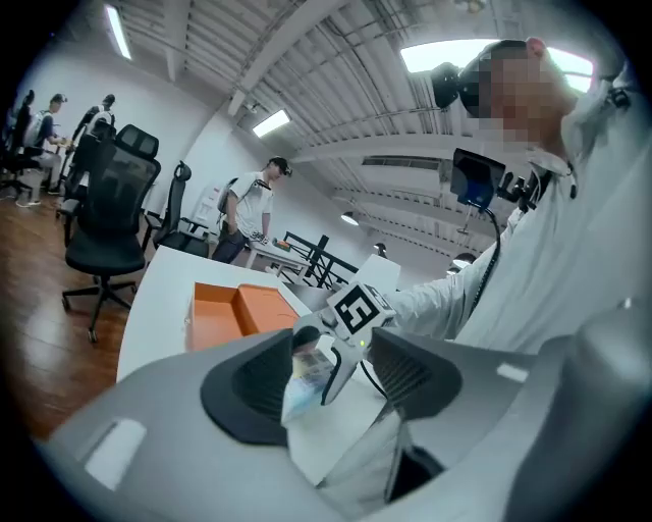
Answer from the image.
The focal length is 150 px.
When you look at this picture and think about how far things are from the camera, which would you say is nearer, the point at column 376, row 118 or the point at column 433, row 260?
the point at column 376, row 118
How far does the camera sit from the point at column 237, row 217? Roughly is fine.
1.4 m
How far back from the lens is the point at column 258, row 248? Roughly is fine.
1.5 m
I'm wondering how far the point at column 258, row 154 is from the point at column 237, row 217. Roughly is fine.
2.9 m
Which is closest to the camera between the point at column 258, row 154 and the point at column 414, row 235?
the point at column 258, row 154
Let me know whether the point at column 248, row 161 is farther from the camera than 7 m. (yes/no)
no
